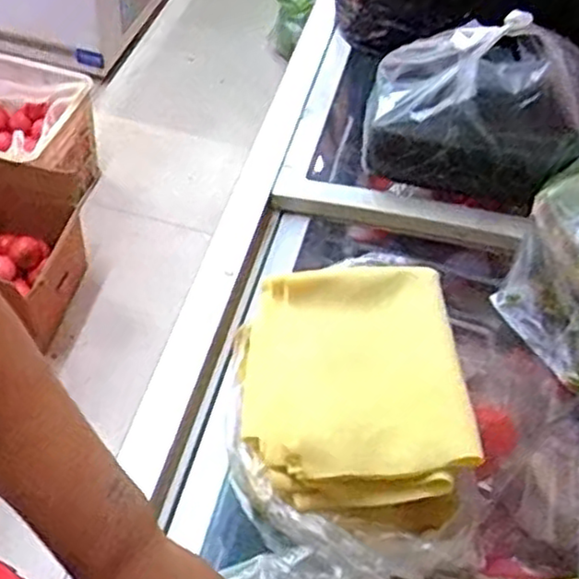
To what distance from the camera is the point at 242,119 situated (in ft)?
7.619

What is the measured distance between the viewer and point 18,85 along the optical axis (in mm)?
1880

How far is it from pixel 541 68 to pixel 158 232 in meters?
1.361

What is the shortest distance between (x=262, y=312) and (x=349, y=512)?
0.191 meters

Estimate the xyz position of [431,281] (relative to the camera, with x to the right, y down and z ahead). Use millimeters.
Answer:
(115, -6, 593)

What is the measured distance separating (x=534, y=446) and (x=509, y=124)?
0.319 metres

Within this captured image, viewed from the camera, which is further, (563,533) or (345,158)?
(345,158)

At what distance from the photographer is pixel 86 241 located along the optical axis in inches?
70.01

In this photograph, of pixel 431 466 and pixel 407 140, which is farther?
pixel 407 140

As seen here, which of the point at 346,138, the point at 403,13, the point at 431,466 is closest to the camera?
the point at 431,466

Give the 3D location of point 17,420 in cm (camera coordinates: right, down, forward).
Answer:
(-15.8, 7.7, 39.0)

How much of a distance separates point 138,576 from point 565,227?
469 mm

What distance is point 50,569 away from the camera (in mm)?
716

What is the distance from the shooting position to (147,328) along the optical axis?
1.771m

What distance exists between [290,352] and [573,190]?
29.0 cm

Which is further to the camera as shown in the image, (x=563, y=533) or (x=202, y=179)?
(x=202, y=179)

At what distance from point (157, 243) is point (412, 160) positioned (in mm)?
1231

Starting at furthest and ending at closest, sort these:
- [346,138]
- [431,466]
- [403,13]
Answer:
[346,138], [403,13], [431,466]

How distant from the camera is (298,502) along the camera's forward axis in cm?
52.4

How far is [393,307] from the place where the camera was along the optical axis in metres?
0.587

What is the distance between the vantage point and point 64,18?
2.307m

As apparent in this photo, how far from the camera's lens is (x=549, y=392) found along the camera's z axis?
734mm

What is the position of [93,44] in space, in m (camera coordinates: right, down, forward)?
(-0.641, -0.800, 2.248)
